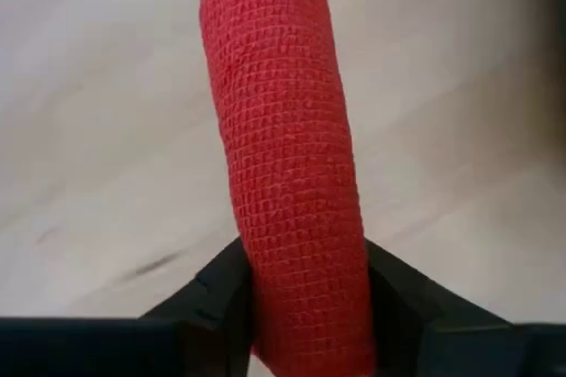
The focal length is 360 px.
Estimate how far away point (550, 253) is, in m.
0.154
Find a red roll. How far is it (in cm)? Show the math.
Position in the image: (265, 22)
Edges: (231, 191), (354, 170)
Size in the image = sqrt((354 - 231)**2 + (191 - 170)**2) = 125 px
Physical size ~ 3.0 cm
Distance from the camera = focal length * physical size / size in the image = 360 * 3.0 / 125 = 8.6 cm
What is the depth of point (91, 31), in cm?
18.6
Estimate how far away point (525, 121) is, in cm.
16.8
